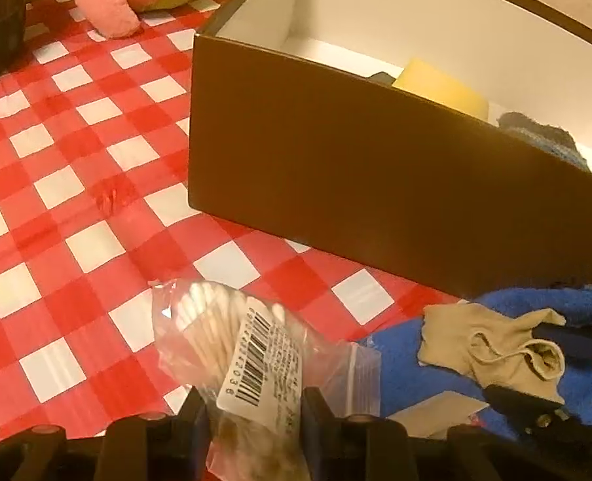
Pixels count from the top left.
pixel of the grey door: Grey door not visible.
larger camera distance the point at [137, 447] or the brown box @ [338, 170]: The brown box @ [338, 170].
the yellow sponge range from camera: 328 mm.
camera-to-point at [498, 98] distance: 425 mm.
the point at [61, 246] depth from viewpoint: 256 mm.
